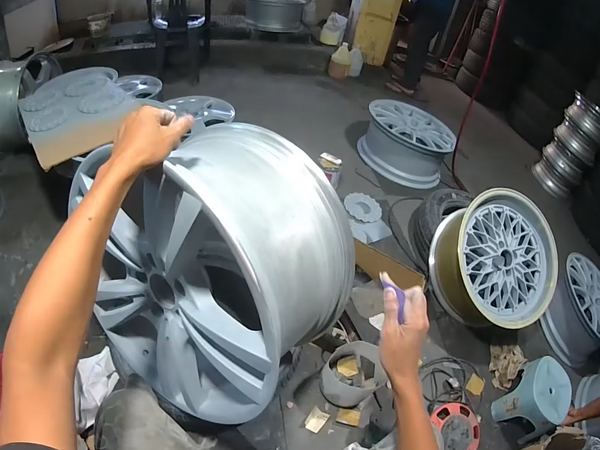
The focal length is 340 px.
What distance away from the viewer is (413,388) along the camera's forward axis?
0.41m

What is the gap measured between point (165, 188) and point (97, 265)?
0.497 ft

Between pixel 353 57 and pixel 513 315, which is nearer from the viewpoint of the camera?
pixel 513 315

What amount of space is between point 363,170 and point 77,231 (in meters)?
1.51

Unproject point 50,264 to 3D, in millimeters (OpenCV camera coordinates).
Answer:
(-220, 30, 240)

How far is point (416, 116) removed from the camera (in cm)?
175.3

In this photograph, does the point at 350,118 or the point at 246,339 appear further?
the point at 350,118

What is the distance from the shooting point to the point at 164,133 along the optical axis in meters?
0.38

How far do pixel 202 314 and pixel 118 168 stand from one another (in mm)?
268

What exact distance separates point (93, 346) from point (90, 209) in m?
0.77

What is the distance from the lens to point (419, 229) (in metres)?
1.34

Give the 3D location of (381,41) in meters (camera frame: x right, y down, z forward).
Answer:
(0.739, -1.588, 2.569)

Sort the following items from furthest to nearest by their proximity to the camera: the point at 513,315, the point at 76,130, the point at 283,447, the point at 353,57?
the point at 353,57
the point at 513,315
the point at 76,130
the point at 283,447

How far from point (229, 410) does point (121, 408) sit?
7.79 inches

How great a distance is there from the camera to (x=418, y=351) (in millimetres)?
435

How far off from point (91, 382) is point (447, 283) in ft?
3.81

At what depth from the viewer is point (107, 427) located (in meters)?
0.38

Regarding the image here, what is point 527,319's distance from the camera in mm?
976

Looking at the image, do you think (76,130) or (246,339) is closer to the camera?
(246,339)

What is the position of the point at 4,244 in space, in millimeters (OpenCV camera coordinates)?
(-1210, 43, 1002)

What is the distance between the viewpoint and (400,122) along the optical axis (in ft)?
5.40

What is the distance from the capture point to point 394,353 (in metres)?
0.43

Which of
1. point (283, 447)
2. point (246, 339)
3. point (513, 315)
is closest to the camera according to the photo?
point (246, 339)
